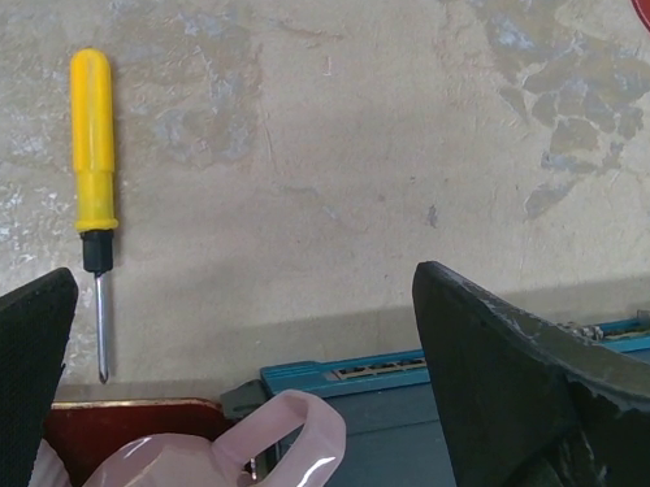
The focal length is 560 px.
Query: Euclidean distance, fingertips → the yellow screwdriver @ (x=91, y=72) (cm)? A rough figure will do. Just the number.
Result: 14
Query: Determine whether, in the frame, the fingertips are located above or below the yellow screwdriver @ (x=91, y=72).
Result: below
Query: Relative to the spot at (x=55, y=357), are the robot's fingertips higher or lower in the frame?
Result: higher
